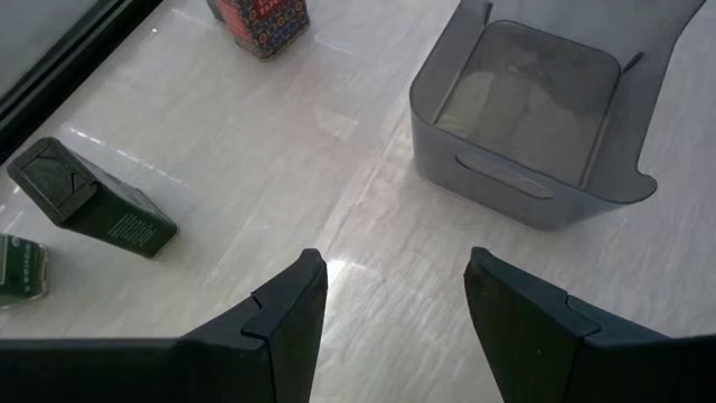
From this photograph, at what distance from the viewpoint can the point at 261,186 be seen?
11.13 inches

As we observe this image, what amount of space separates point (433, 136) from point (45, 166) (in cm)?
22.0

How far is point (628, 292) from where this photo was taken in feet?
0.784

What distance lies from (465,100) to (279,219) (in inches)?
7.06

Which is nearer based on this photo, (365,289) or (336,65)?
(365,289)

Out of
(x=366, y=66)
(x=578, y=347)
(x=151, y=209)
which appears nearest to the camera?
(x=578, y=347)

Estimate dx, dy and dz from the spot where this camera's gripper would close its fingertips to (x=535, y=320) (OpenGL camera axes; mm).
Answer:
(23, -3, 40)

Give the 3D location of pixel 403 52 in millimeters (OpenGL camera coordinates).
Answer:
(38, 137, -322)

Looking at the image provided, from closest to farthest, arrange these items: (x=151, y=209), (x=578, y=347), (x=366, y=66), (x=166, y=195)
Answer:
(x=578, y=347) < (x=151, y=209) < (x=166, y=195) < (x=366, y=66)

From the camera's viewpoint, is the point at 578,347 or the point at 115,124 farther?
the point at 115,124

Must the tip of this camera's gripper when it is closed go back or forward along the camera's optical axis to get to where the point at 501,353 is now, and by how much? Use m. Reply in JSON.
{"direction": "back", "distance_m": 0.027}

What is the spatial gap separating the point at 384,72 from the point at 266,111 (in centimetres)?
10.7

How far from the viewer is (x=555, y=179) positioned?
0.609ft

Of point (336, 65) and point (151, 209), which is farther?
point (336, 65)

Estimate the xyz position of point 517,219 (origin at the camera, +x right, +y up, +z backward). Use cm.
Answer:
(11.2, -1.1, -25.8)

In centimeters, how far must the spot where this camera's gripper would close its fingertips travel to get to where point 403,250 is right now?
15.1

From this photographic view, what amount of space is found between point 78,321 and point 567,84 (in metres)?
0.416

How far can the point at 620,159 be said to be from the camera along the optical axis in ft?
0.770

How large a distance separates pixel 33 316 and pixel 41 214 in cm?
8.0

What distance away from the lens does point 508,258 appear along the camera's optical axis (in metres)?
0.252

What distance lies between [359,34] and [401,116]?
0.098 m

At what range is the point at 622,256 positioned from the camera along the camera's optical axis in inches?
9.75

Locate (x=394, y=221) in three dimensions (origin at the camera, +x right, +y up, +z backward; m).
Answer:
(0.024, -0.012, -0.267)

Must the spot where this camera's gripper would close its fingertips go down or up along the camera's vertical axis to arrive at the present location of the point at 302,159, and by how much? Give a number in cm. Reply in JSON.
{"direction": "up", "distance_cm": 5.5}

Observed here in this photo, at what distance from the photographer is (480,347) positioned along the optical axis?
0.233m

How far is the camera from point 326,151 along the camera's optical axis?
0.954 ft

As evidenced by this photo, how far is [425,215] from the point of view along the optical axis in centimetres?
26.7
